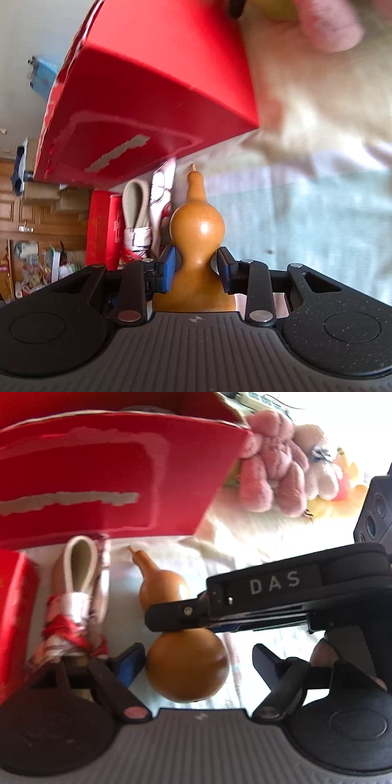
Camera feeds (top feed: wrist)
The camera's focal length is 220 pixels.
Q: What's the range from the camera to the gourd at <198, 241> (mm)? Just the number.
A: 124
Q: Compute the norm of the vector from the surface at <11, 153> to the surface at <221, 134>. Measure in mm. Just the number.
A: 2265
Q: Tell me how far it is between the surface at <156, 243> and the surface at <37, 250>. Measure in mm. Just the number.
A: 2581
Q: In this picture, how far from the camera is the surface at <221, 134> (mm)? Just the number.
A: 180
